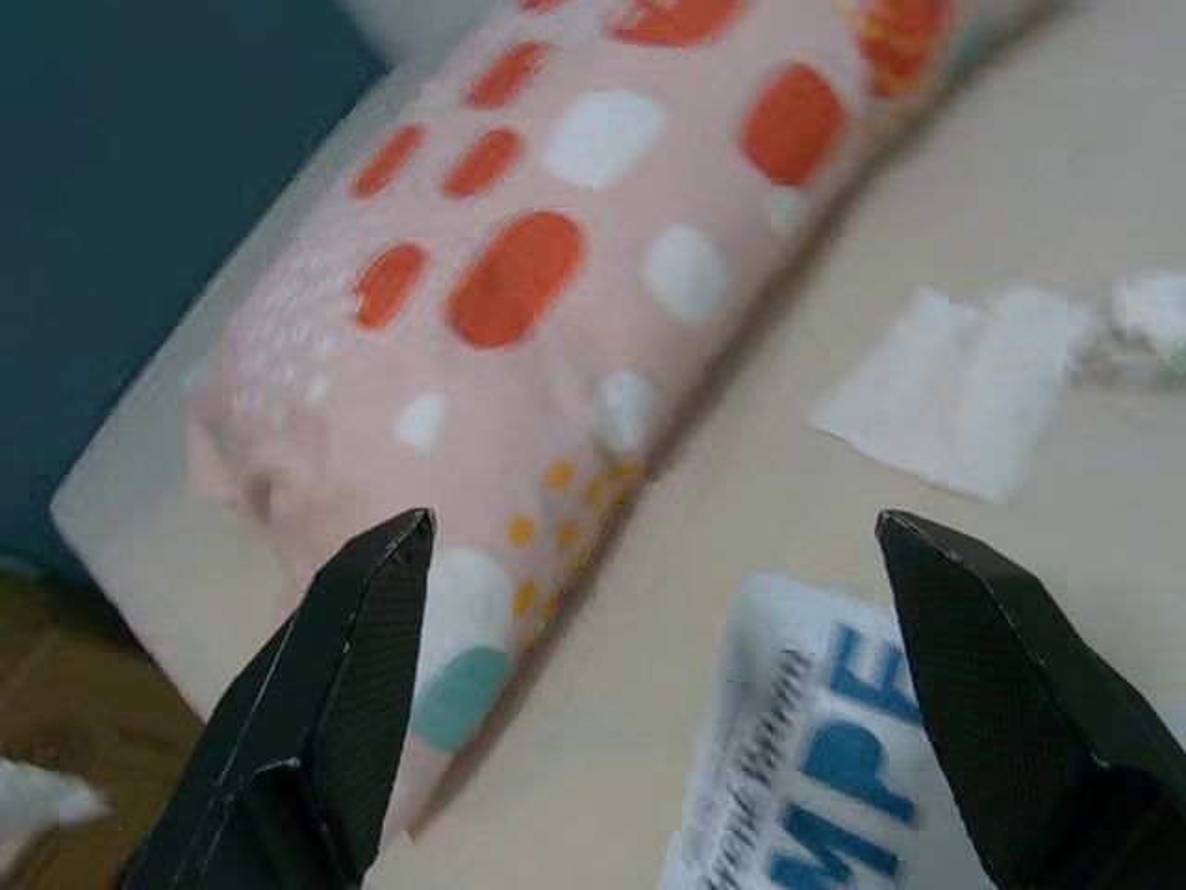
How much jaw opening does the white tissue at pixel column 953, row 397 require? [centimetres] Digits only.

8

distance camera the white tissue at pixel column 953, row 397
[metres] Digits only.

0.33

